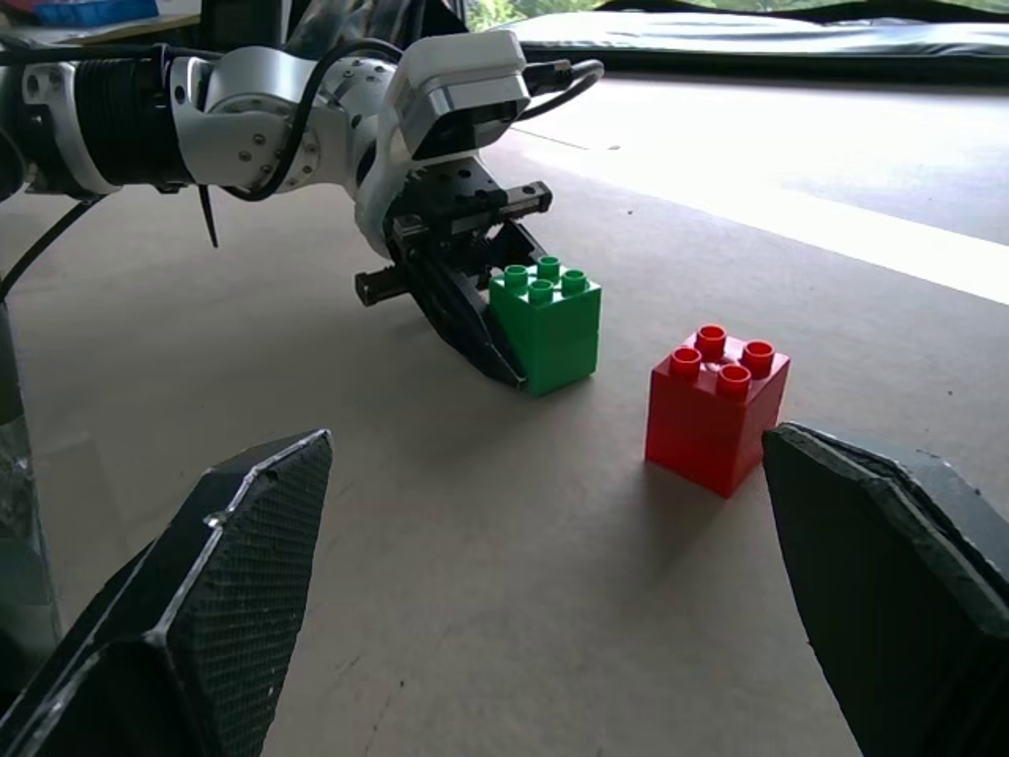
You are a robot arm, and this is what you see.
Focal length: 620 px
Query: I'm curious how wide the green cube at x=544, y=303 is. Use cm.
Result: 3.8 cm
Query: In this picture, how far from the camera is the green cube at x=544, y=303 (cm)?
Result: 22.3 cm
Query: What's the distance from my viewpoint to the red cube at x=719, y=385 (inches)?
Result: 7.1 in
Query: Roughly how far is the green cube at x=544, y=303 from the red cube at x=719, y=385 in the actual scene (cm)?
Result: 7.1 cm
